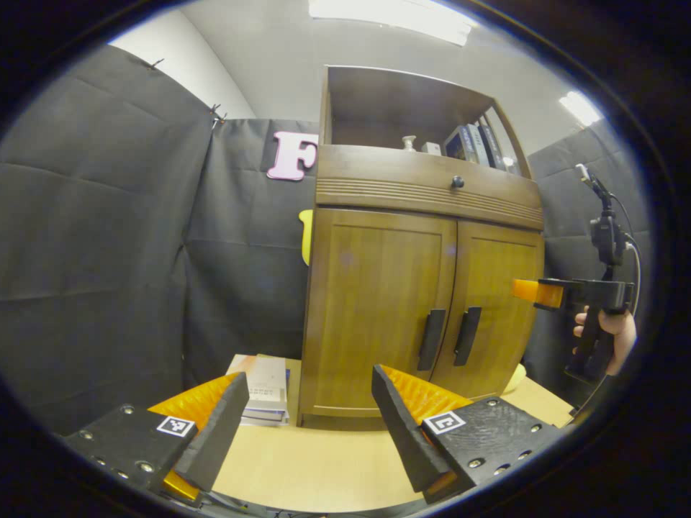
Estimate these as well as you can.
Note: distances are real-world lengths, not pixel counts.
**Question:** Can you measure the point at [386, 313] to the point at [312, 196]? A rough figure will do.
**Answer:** about 78 cm

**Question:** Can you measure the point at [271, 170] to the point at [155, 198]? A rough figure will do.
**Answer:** about 58 cm

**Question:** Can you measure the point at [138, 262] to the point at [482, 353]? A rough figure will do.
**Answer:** about 108 cm

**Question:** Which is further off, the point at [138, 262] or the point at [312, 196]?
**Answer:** the point at [312, 196]

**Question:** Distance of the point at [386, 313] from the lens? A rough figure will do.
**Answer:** about 46 cm

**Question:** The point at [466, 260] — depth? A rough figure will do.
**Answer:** about 45 cm

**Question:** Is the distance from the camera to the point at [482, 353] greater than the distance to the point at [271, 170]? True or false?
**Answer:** false

